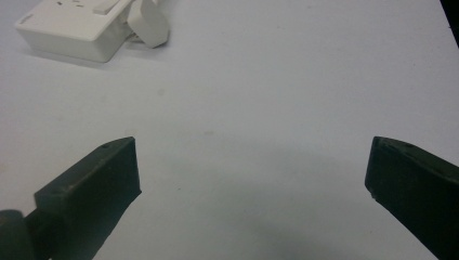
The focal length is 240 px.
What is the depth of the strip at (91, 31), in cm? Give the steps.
Real span ≈ 13.6 cm
Endpoints: (17, 31), (169, 31)
Span in the image = 169 - 17 = 152 px
Depth = focal length × real span / span in the image = 240 × 13.6 / 152 = 21.5 cm
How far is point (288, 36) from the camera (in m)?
0.230
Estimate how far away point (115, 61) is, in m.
0.219
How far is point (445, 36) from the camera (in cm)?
22.4
